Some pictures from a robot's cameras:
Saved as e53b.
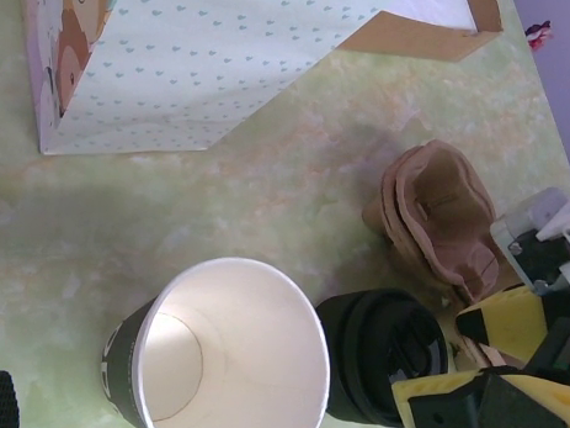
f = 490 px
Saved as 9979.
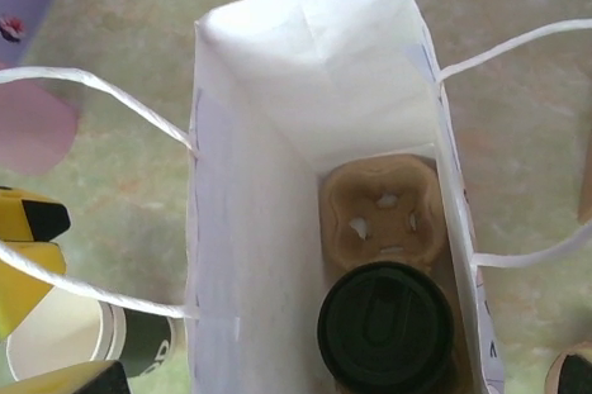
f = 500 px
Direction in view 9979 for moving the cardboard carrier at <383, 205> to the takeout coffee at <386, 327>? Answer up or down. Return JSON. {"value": "down"}
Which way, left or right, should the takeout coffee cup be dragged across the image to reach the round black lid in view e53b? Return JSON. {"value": "right"}
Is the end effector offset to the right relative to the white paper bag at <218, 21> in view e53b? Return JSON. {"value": true}
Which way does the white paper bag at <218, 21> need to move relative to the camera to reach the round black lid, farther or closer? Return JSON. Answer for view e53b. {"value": "farther"}
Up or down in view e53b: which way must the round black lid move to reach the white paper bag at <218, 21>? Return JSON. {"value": "up"}
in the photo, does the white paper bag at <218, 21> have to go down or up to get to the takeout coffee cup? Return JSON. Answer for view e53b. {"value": "down"}
